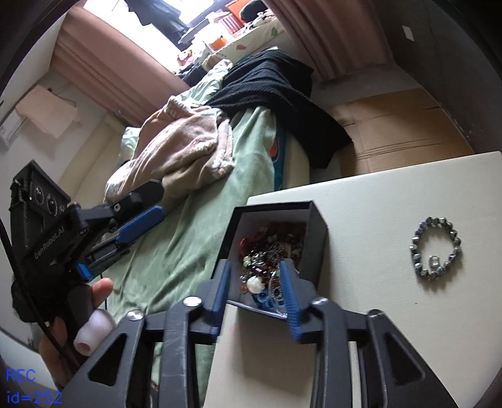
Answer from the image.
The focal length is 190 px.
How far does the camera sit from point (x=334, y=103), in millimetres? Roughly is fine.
996

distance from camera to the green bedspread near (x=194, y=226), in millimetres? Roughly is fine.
382

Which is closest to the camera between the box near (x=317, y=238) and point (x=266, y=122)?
box near (x=317, y=238)

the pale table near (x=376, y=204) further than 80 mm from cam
yes

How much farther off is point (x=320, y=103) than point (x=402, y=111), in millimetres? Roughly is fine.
414

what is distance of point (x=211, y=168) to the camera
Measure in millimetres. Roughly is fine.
392

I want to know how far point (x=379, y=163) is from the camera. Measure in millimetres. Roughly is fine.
659

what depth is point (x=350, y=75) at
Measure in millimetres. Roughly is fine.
1030

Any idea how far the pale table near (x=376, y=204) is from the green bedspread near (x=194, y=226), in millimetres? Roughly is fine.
326

